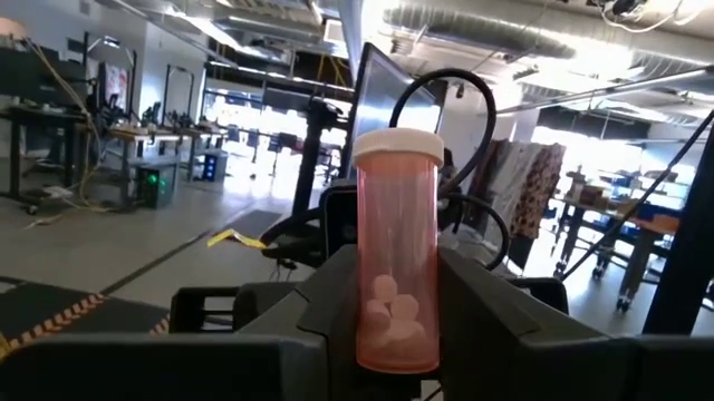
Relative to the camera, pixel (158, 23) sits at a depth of 4.82 m.
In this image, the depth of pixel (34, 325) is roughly 1.88 m.
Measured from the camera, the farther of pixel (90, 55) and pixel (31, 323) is pixel (90, 55).
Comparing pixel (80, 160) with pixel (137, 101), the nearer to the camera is pixel (80, 160).
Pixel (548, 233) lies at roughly 5.14 m from the camera.
